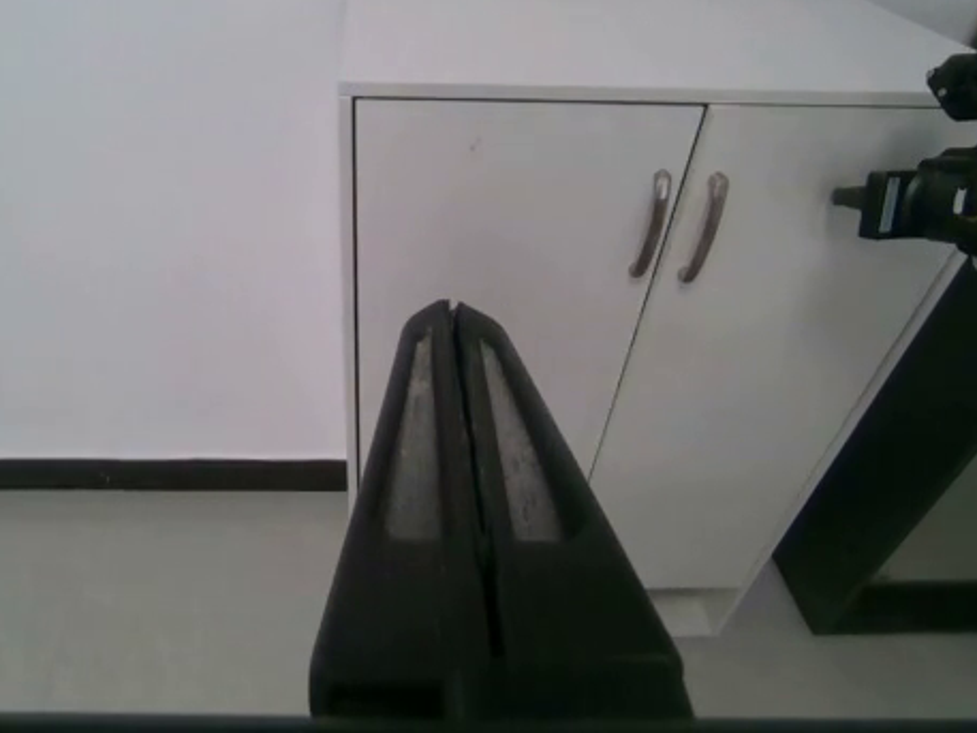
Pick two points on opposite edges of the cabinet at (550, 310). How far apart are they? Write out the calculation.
Actual span ≈ 44.7 cm
Edges: (346, 305), (919, 320)
Span in the image = √((919 - 346)² + (320 - 305)²) = 573 px
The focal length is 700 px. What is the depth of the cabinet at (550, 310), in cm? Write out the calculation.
Distance = focal length × actual span / span in the image = 700 × 44.7 / 573 = 54.6 cm
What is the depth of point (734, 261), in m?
0.507
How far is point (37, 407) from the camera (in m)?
0.908
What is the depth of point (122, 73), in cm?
64.4
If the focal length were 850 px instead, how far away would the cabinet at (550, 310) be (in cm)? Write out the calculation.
Distance = focal length × actual span / span in the image = 850 × 44.7 / 573 = 66.3 cm
